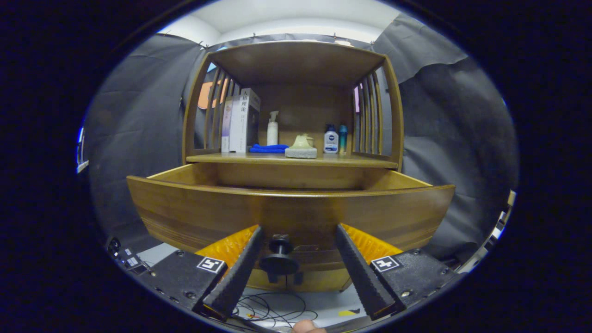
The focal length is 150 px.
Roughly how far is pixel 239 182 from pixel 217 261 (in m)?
0.410

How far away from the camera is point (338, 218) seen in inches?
5.62

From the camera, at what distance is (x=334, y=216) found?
0.466 ft

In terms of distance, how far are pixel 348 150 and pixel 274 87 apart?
1.583 ft

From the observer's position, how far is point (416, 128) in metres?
0.671

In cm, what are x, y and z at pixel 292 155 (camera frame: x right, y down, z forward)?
(-1.8, -3.3, 32.1)

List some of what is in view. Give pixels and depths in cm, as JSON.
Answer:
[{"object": "blue cloth", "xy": [268, 149], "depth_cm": 49.4}, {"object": "countertop", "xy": [221, 157], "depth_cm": 31.0}, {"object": "top shelf", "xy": [296, 60], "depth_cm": 37.2}, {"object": "white pump bottle", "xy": [273, 130], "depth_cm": 58.5}]

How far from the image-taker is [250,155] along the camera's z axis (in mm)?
368

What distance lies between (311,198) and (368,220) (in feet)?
0.244

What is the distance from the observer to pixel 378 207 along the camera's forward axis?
0.466 ft

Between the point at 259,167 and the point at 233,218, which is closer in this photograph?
the point at 233,218

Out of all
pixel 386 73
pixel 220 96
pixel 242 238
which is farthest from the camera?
pixel 220 96

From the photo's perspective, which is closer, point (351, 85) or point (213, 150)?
point (213, 150)

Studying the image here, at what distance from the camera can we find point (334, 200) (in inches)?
5.45

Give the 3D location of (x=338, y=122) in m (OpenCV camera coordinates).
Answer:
(0.171, -0.238, 0.622)

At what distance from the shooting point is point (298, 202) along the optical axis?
0.453 feet

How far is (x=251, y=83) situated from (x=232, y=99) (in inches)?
7.66

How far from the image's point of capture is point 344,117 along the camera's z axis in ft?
2.024
